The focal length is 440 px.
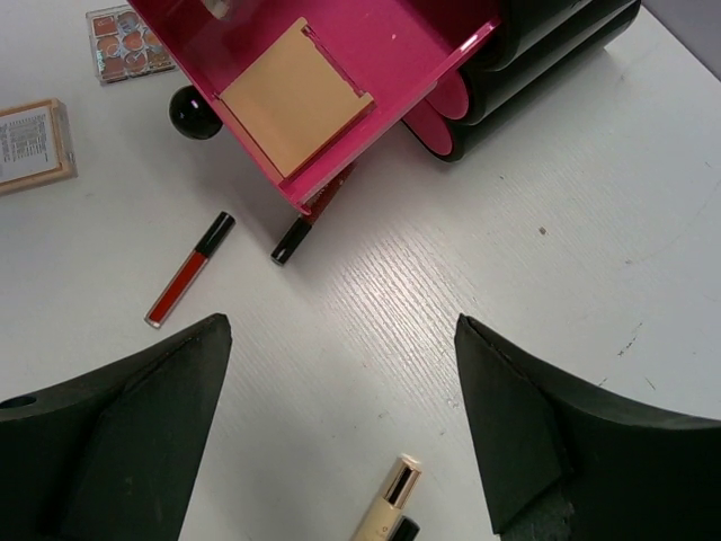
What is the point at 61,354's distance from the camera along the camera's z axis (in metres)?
0.341

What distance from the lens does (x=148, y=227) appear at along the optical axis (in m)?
0.360

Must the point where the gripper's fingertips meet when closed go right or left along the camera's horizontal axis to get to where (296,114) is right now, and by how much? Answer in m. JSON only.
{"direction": "left", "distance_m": 0.030}

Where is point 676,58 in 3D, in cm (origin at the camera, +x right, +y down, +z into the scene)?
(28.2, -19.6, 39.0)

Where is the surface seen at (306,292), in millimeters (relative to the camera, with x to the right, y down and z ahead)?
(-43, 12, 351)

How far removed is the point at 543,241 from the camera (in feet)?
1.181

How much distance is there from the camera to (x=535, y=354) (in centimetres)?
34.4

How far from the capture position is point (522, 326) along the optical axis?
34.8 centimetres

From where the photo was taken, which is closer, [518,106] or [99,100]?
[518,106]

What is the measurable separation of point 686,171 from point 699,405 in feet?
0.631

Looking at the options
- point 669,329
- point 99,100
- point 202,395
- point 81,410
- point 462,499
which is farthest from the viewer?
point 99,100

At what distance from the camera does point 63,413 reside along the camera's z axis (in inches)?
2.70

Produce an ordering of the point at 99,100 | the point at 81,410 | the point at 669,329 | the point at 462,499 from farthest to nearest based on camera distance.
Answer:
the point at 99,100 → the point at 669,329 → the point at 462,499 → the point at 81,410

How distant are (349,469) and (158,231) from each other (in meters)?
0.241

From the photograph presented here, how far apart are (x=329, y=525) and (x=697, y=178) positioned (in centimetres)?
41.1

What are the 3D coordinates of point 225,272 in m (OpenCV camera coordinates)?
(-0.108, -0.004, 0.353)

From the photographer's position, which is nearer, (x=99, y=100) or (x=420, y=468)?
(x=420, y=468)

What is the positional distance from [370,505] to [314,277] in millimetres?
176

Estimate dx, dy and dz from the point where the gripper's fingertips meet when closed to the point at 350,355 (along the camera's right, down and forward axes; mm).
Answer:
(-1, 44, 193)

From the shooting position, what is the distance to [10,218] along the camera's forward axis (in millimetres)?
360

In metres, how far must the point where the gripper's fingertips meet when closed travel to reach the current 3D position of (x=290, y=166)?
0.134

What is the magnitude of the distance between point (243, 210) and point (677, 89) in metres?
0.392

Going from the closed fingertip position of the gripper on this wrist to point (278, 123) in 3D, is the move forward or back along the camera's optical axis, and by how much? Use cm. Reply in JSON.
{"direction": "forward", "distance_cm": 10.3}

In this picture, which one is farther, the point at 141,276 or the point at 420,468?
the point at 141,276

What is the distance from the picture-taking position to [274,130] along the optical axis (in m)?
0.253

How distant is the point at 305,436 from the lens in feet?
1.087

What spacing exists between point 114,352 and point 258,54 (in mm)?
245
